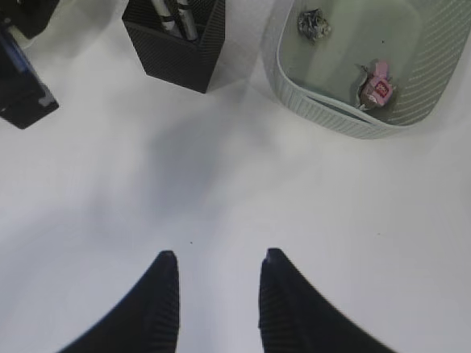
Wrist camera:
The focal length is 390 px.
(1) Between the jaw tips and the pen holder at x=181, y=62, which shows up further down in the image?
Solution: the jaw tips
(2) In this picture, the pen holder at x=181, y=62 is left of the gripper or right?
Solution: left
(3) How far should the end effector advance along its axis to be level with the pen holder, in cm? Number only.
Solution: 29.5
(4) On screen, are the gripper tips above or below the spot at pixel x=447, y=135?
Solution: below
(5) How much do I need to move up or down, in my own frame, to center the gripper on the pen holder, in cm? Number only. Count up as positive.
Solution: 1.6
